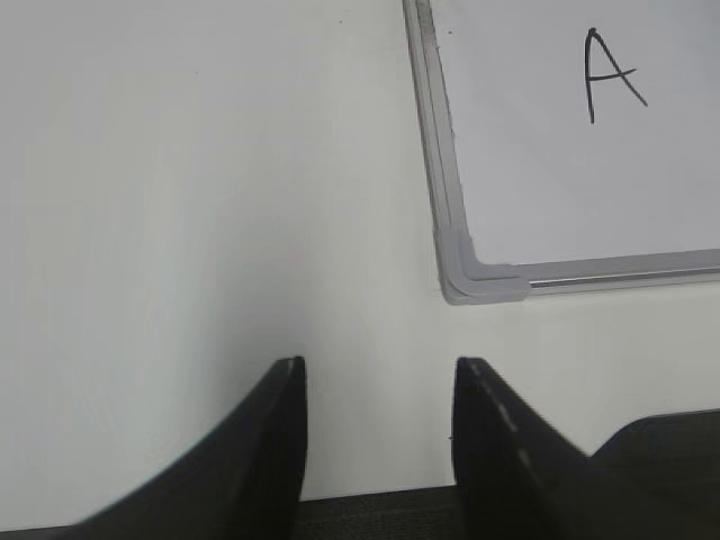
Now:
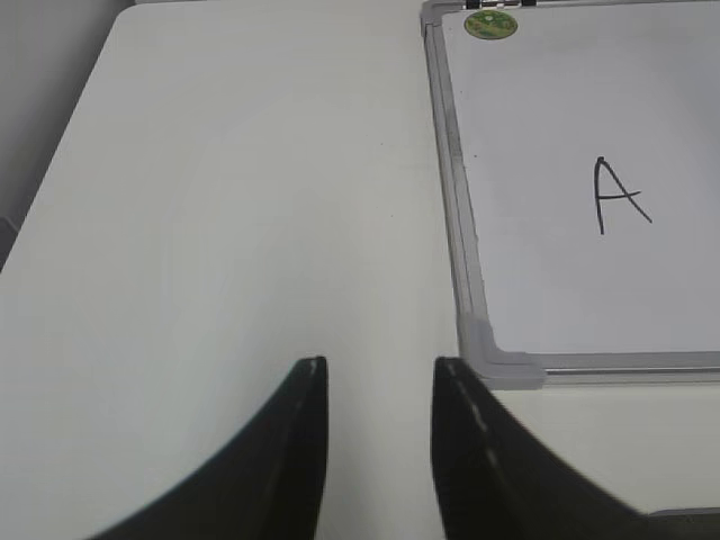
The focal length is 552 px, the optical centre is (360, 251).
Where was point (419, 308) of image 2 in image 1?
[392, 221]
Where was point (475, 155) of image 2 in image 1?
[449, 32]
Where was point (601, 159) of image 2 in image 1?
[592, 31]
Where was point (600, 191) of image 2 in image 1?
[591, 71]
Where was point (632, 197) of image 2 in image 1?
[627, 76]
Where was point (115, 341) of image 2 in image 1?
[54, 277]
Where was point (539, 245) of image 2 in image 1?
[522, 140]
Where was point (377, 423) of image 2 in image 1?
[352, 350]
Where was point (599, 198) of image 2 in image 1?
[589, 79]
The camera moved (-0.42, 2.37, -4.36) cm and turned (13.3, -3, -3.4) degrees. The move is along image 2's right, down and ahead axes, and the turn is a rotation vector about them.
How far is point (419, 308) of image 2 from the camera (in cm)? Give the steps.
Same point in image 1: (392, 221)
Lens distortion: small
Corrected for the turn = (392, 221) rotated by (-13.3, 3, 3.4) degrees = (420, 353)
Disparity in y = 353 − 308 = 45 px
Pixels from centre = 353 − 251 = 102 px
Depth = (focal length × move down − pixels from centre × move ahead) ÷ disparity = (552 × 2.37 − 102 × (-4.36)) ÷ 45 = (1308.24 − (-444.72)) ÷ 45 = 1752.96 ÷ 45 = 39.0 cm
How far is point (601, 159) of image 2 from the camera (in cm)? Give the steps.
Same point in image 1: (592, 31)
Lens distortion: small
Corrected for the turn = (592, 31) rotated by (-13.3, 3, 3.4) degrees = (620, 180)
Disparity in y = 180 − 159 = 21 px
Pixels from centre = 180 − 251 = -71 px
Depth = (focal length × move down − pixels from centre × move ahead) ÷ disparity = (552 × 2.37 − (-71) × (-4.36)) ÷ 21 = (1308.24 − 309.56) ÷ 21 = 998.68 ÷ 21 = 47.6 cm
